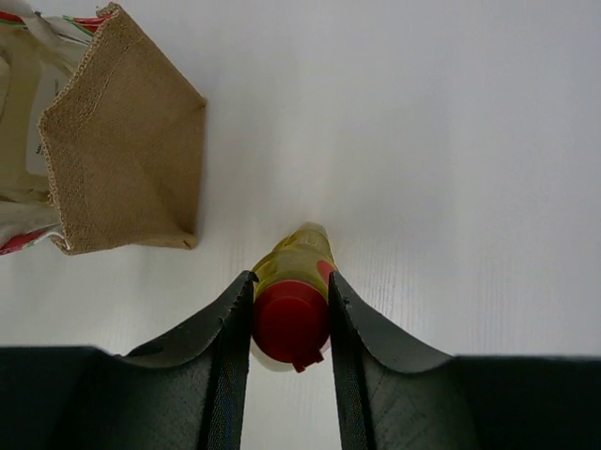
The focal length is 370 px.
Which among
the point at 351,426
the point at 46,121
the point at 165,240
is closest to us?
the point at 351,426

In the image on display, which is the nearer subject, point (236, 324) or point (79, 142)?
point (236, 324)

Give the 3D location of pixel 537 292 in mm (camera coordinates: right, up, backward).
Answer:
(208, -57, -320)

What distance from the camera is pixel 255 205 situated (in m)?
0.329

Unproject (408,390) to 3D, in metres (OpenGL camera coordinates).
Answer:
(0.014, -0.021, -0.046)

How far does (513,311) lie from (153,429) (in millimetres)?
341

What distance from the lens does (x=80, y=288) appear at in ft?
1.070

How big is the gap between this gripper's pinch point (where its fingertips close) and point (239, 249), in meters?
0.185

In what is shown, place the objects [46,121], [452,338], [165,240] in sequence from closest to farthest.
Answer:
[46,121] → [165,240] → [452,338]

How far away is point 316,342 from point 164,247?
0.229m

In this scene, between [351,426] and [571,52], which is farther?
[571,52]

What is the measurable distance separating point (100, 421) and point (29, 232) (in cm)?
20.5

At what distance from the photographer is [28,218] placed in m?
0.204

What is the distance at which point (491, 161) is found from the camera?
1.080 feet

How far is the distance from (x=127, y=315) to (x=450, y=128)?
33.4 cm

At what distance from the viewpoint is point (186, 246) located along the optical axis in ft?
1.023

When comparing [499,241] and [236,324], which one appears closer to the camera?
[236,324]

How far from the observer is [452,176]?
1.078 feet

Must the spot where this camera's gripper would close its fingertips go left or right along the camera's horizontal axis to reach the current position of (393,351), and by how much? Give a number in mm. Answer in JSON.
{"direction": "right", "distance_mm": 23}

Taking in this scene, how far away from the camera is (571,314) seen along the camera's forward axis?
31.8cm

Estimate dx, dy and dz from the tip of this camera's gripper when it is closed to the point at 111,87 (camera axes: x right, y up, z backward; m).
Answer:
(-0.100, 0.097, -0.050)

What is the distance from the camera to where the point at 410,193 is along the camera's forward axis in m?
0.328

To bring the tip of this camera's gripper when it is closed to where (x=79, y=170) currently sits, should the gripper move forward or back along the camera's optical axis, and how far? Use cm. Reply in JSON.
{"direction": "forward", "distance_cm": 4.2}

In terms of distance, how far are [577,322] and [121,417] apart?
385mm

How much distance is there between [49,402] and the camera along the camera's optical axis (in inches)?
1.24

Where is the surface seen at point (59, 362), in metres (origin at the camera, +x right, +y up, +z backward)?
(-0.022, -0.012, -0.034)

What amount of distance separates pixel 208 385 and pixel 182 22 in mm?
363
